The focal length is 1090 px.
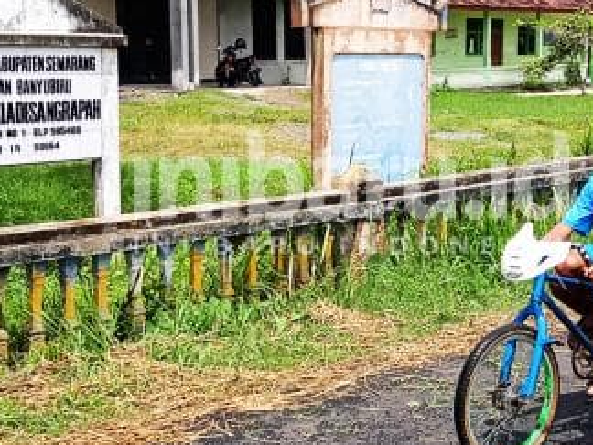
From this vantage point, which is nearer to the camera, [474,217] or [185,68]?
[474,217]

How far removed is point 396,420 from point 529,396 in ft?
2.62

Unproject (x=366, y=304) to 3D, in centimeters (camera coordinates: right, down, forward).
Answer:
(45, 52, 693)

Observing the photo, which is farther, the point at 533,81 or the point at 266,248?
the point at 533,81

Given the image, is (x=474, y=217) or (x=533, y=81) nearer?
(x=474, y=217)

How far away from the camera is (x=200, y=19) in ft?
85.0

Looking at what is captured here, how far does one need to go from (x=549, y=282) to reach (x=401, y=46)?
3.75 metres

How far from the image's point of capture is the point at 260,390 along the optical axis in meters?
5.37

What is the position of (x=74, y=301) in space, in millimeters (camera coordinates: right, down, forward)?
(-1173, 415, 5839)

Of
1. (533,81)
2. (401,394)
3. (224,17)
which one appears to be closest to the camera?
(401,394)

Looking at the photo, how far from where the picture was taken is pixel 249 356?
19.1 ft

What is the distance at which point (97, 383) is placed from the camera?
5346 mm

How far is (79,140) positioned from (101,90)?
0.34 metres

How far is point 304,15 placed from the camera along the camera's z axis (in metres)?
7.28

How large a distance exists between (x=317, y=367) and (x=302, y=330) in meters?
0.61

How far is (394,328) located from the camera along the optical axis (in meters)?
6.51

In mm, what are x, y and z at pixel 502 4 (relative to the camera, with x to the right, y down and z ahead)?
(6984, -7384, 36402)

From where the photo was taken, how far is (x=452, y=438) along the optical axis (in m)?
4.70

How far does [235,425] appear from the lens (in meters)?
4.91

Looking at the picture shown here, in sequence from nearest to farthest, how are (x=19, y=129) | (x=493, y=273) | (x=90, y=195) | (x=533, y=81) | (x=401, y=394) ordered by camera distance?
(x=401, y=394) < (x=19, y=129) < (x=493, y=273) < (x=90, y=195) < (x=533, y=81)

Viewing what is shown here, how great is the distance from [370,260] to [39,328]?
255 centimetres

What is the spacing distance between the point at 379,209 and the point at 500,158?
5459mm

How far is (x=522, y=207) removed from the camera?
8.69 metres
